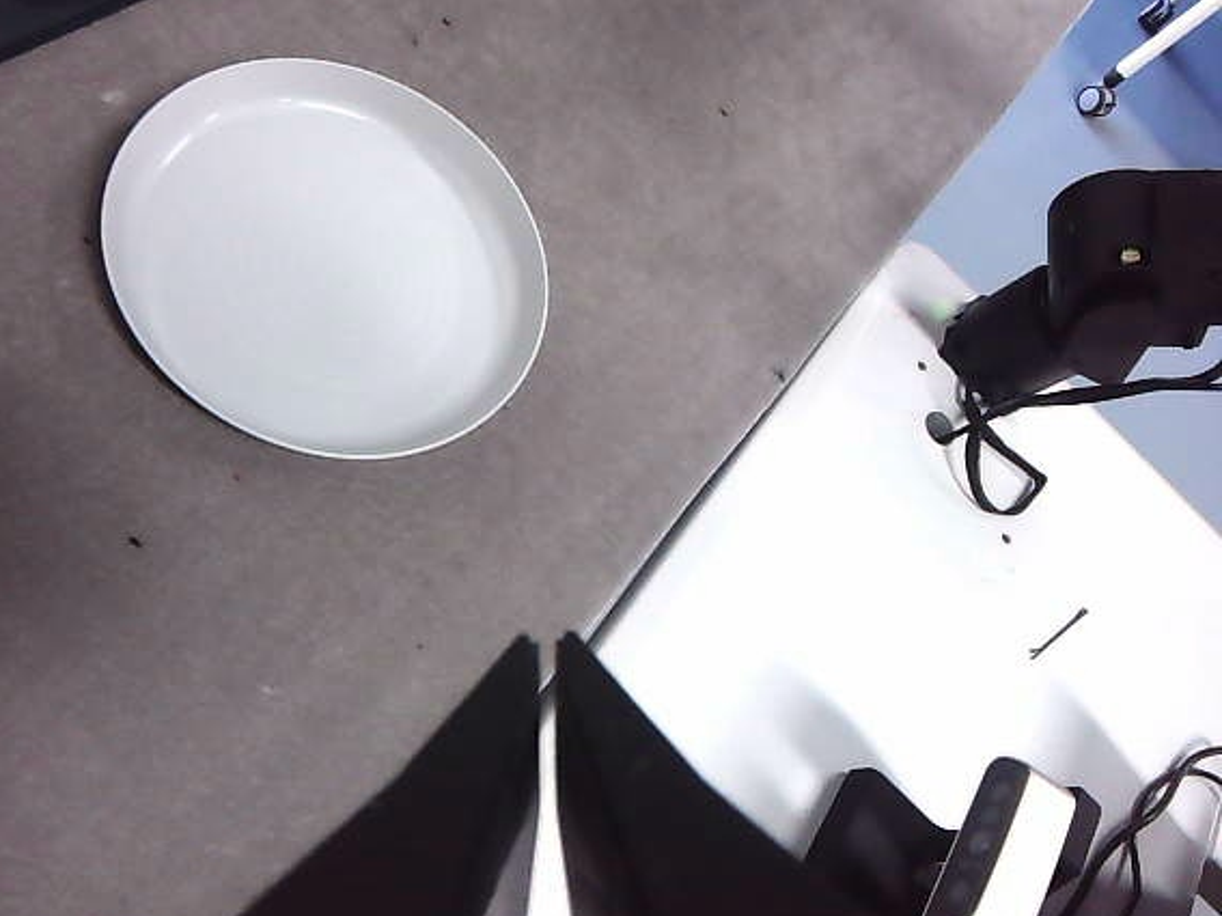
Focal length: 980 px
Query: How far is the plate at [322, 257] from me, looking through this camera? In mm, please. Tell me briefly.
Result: From the lens, the plate at [322, 257] is about 423 millimeters away.
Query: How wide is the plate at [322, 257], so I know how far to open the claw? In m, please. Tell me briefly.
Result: The physical width of the plate at [322, 257] comes out to 0.188 meters.
